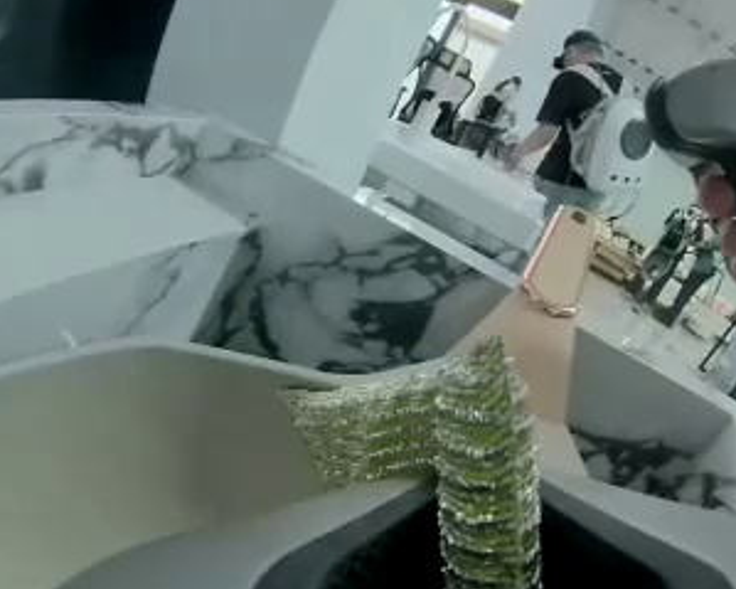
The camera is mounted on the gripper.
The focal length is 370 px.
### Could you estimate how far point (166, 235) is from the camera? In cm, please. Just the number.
19.6

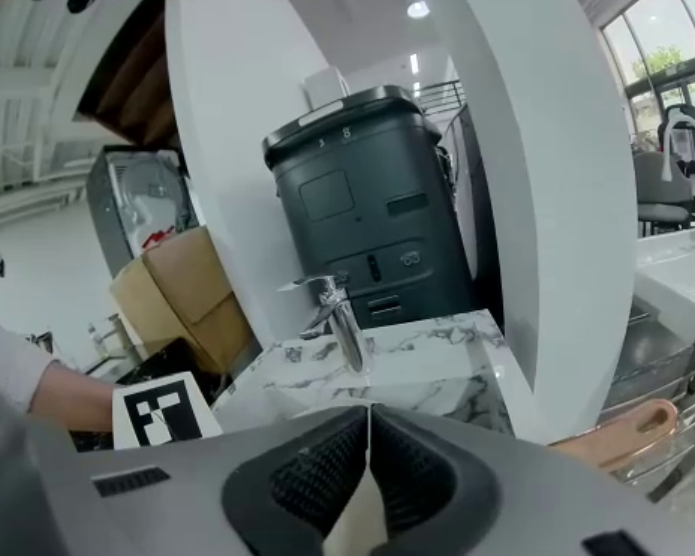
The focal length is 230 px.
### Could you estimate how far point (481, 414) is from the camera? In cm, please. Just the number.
28.4

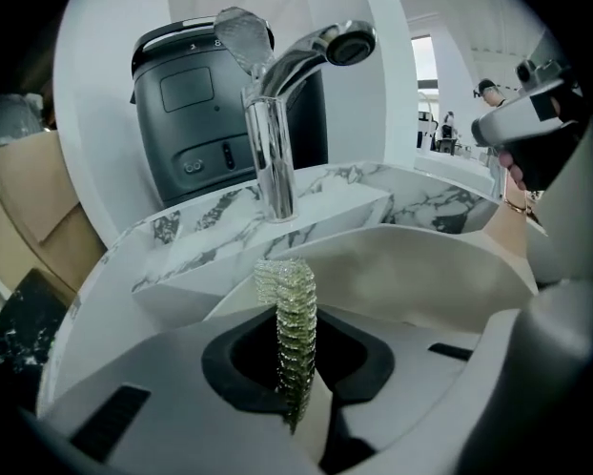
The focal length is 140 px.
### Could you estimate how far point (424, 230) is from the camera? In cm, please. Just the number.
11.0

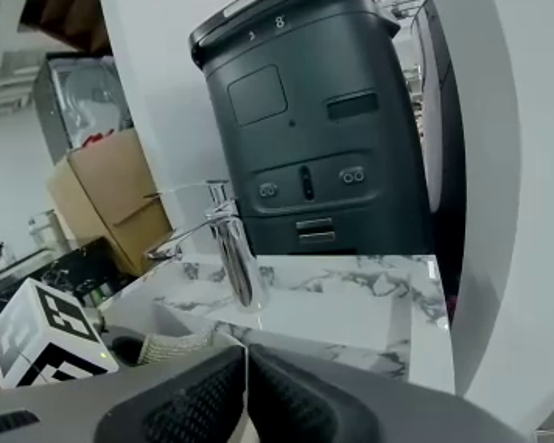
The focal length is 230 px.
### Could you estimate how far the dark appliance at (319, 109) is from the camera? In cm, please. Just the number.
53.9

